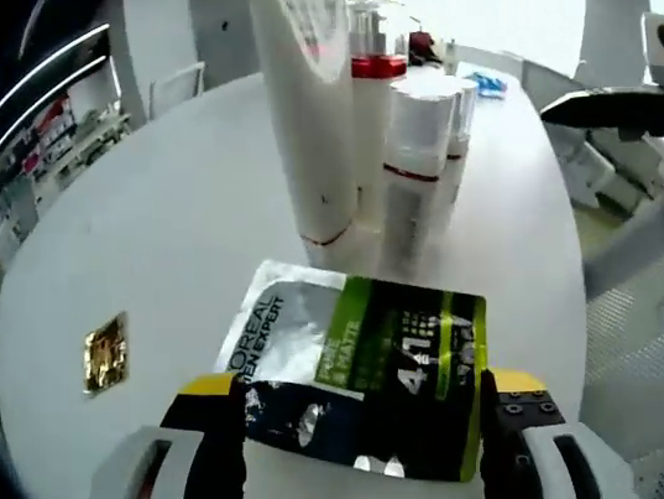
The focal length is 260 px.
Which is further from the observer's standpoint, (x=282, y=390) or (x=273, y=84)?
(x=282, y=390)

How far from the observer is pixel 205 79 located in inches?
94.69

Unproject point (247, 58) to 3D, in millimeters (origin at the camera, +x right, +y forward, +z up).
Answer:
(-936, 2134, 2018)

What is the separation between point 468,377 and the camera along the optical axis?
0.387 feet

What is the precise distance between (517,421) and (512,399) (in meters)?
0.013

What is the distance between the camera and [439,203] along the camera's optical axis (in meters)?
0.138

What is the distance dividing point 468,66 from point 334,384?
1579mm

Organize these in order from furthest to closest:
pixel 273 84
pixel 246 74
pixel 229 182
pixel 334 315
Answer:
1. pixel 246 74
2. pixel 229 182
3. pixel 334 315
4. pixel 273 84

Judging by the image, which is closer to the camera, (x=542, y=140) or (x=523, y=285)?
(x=523, y=285)

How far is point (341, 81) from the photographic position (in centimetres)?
10.2

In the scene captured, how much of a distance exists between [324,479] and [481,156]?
359 millimetres

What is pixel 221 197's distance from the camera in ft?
0.852

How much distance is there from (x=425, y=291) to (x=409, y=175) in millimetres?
81

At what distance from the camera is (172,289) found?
0.183 m

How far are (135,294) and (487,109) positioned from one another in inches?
26.20

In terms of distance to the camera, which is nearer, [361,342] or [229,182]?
[361,342]

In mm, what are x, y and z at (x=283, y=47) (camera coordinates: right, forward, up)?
(-19, 74, 74)

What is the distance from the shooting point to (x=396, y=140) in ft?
0.344

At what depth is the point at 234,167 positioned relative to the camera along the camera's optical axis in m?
0.301

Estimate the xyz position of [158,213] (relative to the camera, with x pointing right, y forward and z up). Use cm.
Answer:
(-20.7, 26.0, 4.4)

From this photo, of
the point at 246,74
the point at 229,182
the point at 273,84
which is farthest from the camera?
the point at 246,74

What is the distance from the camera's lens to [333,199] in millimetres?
134

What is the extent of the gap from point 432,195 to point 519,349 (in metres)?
0.112
